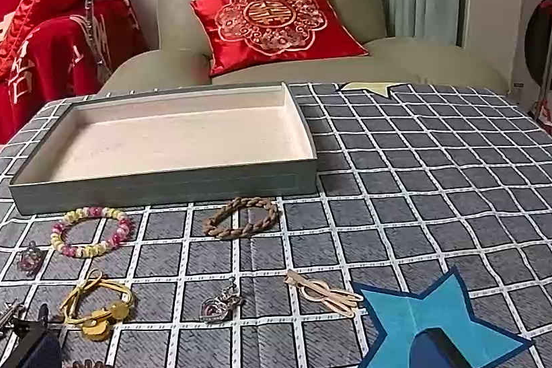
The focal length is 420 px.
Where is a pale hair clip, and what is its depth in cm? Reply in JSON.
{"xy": [321, 290], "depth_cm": 27.6}
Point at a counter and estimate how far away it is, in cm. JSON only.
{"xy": [447, 193], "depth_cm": 35.7}
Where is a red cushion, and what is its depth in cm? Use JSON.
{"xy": [274, 21], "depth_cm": 103.2}
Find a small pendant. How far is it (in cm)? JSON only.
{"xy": [221, 301], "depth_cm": 27.4}
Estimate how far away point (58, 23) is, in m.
0.955
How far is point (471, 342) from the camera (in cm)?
22.7
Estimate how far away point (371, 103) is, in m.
0.538
